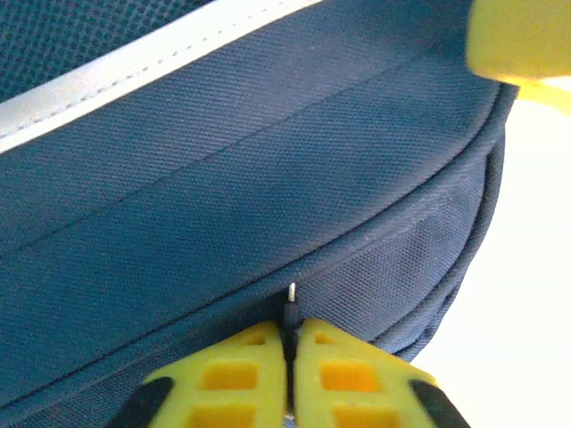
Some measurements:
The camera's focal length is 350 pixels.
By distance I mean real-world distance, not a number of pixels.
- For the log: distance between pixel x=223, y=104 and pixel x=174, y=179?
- 2.4 cm
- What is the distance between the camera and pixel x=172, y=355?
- 10.2 cm
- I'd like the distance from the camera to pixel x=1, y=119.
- 7.7 cm
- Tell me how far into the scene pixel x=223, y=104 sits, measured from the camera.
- 9.0 cm
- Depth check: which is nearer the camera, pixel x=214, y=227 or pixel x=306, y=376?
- pixel x=306, y=376
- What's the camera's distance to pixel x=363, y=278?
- 10.8 cm
